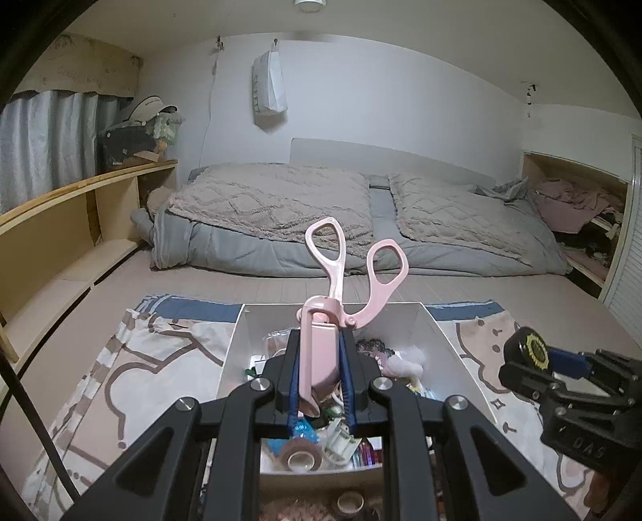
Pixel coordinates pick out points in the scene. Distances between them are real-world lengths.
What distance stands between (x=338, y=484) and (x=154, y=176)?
1.31 m

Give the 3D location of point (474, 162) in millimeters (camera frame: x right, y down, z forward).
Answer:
(850, -611, 1044)

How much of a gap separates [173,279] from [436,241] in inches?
34.03

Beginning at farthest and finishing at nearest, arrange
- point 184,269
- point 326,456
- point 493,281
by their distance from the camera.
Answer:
point 493,281, point 184,269, point 326,456

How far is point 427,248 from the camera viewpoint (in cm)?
79.1

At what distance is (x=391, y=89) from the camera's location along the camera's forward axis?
0.87 m

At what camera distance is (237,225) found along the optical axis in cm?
69.9

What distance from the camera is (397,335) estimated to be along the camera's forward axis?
427 mm

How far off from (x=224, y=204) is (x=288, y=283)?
1.026ft

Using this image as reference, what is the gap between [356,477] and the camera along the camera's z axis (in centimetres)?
17.1

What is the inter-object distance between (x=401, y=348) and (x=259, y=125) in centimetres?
102.7

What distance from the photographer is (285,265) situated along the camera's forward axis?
715mm

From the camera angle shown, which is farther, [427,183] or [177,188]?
[177,188]

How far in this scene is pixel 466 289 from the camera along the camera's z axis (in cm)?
70.4

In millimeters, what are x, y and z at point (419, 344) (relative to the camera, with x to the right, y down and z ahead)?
(178, 124, 398)

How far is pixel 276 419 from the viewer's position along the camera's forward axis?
0.219 feet

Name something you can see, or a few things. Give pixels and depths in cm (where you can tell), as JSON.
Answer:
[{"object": "low bed", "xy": [361, 225], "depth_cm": 77.3}, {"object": "wooden shelf", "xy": [72, 217]}, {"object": "white bag", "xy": [270, 88], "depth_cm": 76.3}, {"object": "white wall", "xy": [401, 100], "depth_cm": 89.6}]

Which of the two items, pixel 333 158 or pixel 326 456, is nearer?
pixel 326 456
